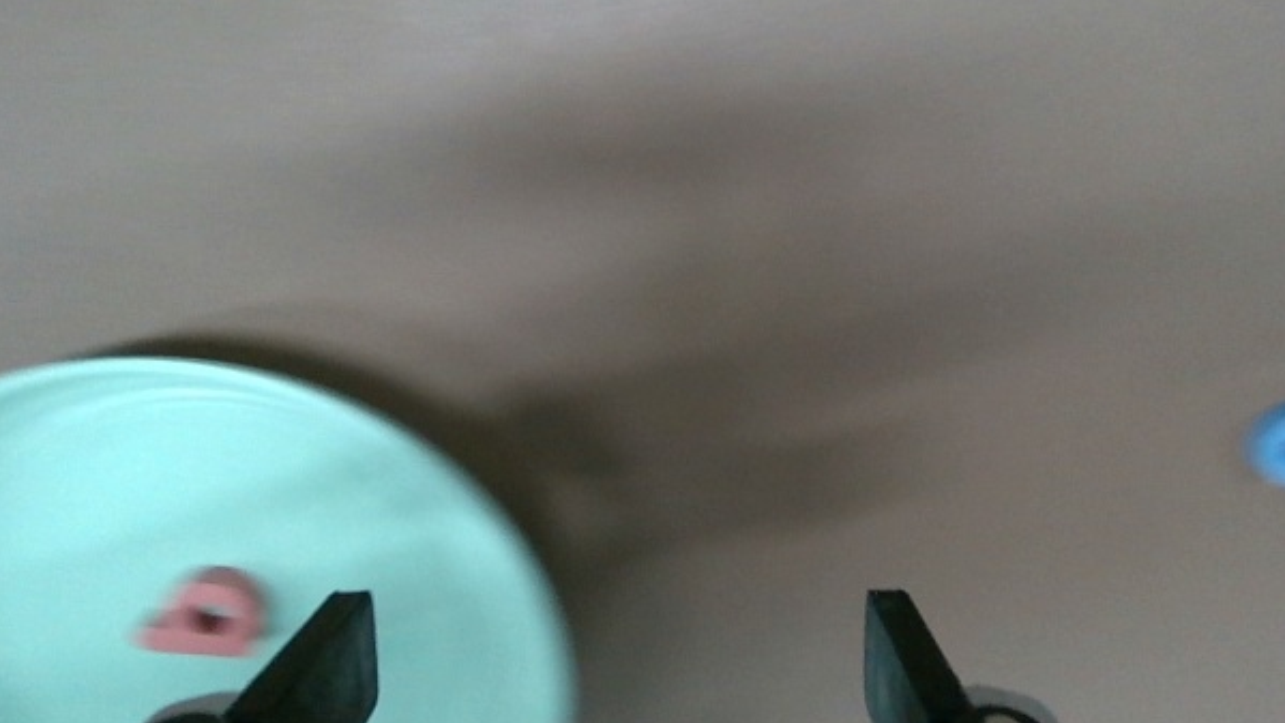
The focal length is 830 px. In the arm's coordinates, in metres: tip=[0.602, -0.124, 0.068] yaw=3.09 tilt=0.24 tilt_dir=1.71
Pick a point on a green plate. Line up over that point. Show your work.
Green plate: pixel (138, 473)
Spot straight below the gripper: (626, 430)
Gap right in the image ≈ -0.132 m
Gap up in the image ≈ -0.003 m
Image right, in the arm's axes = (cos(yaw), sin(yaw)) = (cos(3.09), sin(3.09)) = (-0.999, 0.052)
Image up, in the arm's axes = (-sin(yaw), cos(yaw)) = (-0.052, -0.999)
Move = gap right × image right + gap up × image up = -0.132 × (-0.999, 0.052) + (-0.003) × (-0.052, -0.999) = (0.132, -0.004) m
Goal = tip + move = (0.602, -0.124) + (0.132, -0.004) = (0.734, -0.128) m
Distance to move = √(0.132² + (-0.004)²) = 0.132 m
Lined up before moving (within 0.02 m)? 0.132 ≥ 0.02, so no
